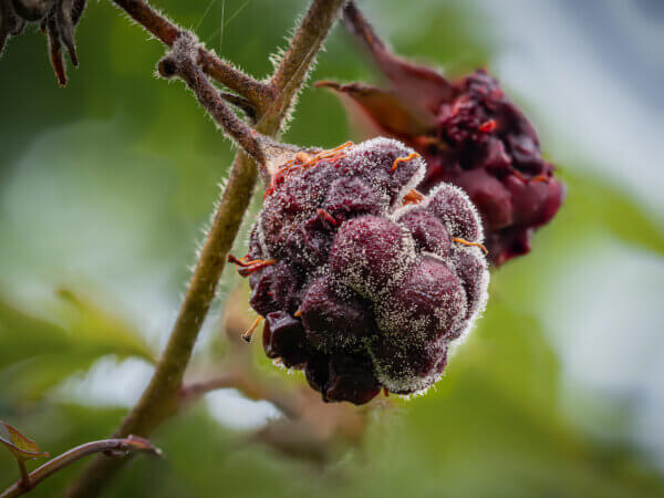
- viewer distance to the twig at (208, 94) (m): 0.06
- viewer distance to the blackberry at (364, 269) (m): 0.05
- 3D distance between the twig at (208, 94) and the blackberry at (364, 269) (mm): 20
